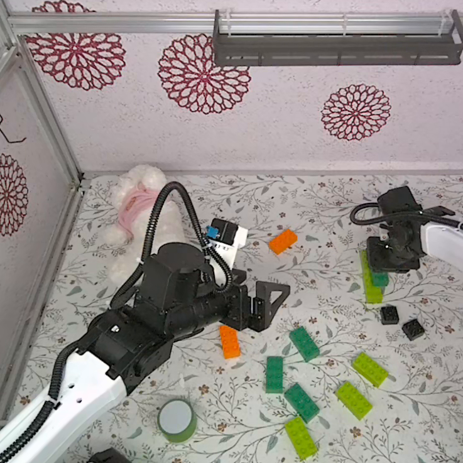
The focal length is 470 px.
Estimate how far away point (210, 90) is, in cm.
109.3
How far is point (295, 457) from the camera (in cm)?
80.7
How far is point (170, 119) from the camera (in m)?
1.147
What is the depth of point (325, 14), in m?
0.940
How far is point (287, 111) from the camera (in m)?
1.138
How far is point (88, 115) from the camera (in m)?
1.131
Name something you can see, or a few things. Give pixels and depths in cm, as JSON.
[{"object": "green tape roll", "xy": [176, 418], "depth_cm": 78.9}, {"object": "black small lego", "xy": [413, 330], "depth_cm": 93.5}, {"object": "lime lego brick", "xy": [301, 438], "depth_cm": 80.8}, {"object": "lime lego brick", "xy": [356, 401], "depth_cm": 84.8}, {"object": "lime lego brick", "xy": [366, 367], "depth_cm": 89.0}]
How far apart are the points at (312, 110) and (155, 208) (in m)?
0.690
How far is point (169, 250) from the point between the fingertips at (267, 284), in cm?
21.1
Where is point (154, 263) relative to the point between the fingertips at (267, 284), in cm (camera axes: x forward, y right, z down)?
-19.3, -12.7, -5.2
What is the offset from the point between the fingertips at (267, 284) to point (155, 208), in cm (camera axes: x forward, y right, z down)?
-18.8, -12.7, -11.5
